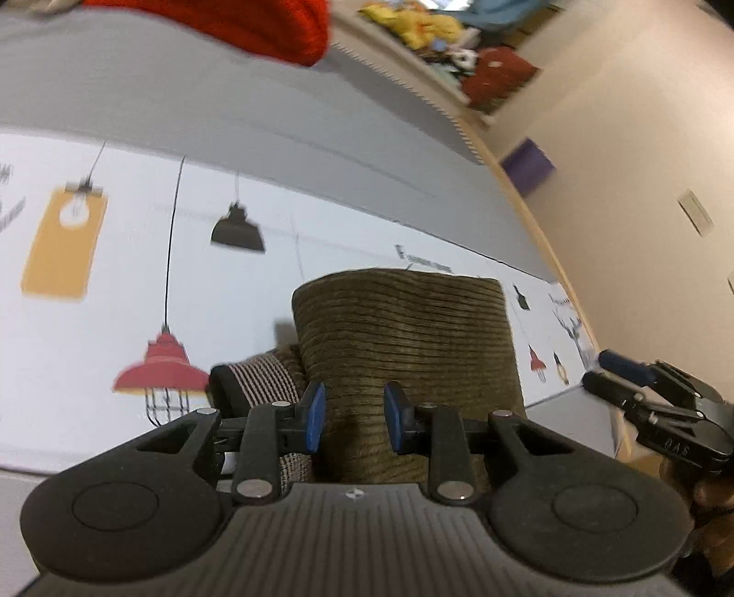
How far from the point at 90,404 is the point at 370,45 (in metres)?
1.44

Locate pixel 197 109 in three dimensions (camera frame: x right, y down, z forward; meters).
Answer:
(-0.227, -0.282, 0.381)

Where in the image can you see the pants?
(404, 331)

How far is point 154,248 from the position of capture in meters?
0.26

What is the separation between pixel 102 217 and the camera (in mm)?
234

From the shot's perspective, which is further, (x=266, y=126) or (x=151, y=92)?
(x=266, y=126)

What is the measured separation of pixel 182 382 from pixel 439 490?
0.22m

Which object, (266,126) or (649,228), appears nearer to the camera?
(266,126)

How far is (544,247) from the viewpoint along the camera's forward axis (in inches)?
41.58

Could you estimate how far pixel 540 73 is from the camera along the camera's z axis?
1.19m

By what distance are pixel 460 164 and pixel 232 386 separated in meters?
1.06

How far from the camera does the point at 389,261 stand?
46.8 cm

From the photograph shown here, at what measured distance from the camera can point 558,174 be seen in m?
1.40

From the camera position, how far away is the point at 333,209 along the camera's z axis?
0.45 meters

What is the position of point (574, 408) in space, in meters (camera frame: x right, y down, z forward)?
(0.480, 0.219, 0.641)

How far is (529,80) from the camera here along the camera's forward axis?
3.930 ft

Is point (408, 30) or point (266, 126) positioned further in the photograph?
point (408, 30)

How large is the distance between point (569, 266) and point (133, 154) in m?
1.60
